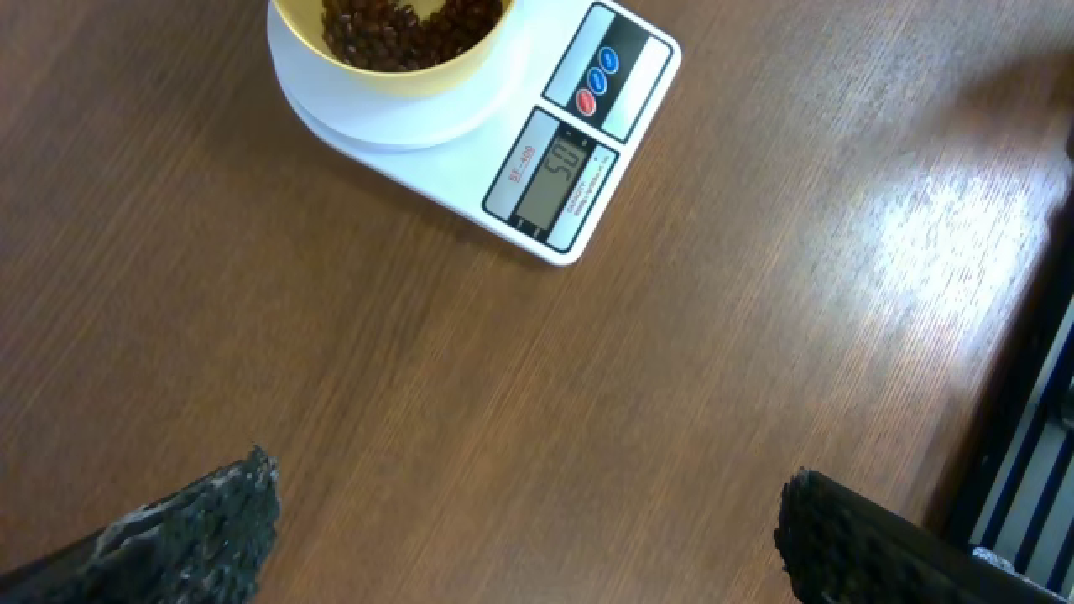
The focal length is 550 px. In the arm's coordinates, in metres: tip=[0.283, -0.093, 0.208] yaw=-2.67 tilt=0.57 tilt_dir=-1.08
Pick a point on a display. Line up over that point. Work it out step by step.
Display: pixel (561, 170)
Where the gripper would land: (539, 405)
Gap right in the picture ≈ 0.011 m
Gap up in the picture ≈ 0.132 m
Picture right, in the arm's axes = (cos(yaw), sin(yaw)) = (cos(-2.67), sin(-2.67)) = (-0.891, -0.454)
Picture up, in the arm's axes = (-sin(yaw), cos(yaw)) = (0.454, -0.891)
Move = gap right × picture right + gap up × picture up = 0.011 × (-0.891, -0.454) + 0.132 × (0.454, -0.891) = (0.050, -0.123) m
Target = tip + move = (0.283, -0.093) + (0.050, -0.123) = (0.333, -0.216) m
Length of the move = √(0.050² + (-0.123)²) = 0.133 m
Lined up already (within 0.02 m)? 0.133 ≥ 0.02, so no
